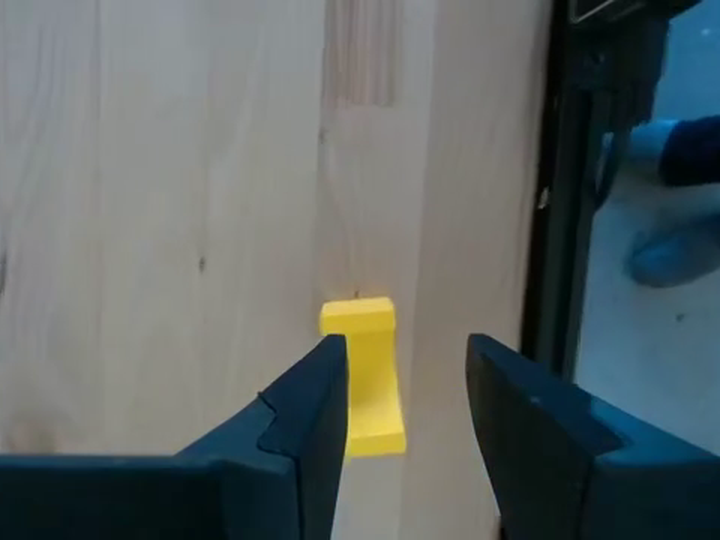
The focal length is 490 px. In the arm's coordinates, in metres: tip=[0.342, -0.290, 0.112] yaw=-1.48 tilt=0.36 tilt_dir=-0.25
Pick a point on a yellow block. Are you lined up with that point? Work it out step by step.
Yellow block: at (366, 338)
Where the gripper would land: (352, 318)
Error right in the picture ~ 0.006 m
Error up in the picture ~ -0.009 m
Picture right, in the arm's axes = (cos(yaw), sin(yaw)) = (cos(-1.48), sin(-1.48)) = (0.091, -0.996)
Picture up, in the arm's axes = (-sin(yaw), cos(yaw)) = (0.996, 0.091)
Move = error right * picture right + error up * picture up = 0.006 * (0.091, -0.996) + (-0.009) * (0.996, 0.091) = (-0.008, -0.007) m
Target = tip + move = (0.342, -0.290) + (-0.008, -0.007) = (0.334, -0.297) m
Length of the move = sqrt((-0.008)**2 + (-0.007)**2) = 0.011 m
Lined up (within 0.02 m)? 0.011 < 0.02, so yes
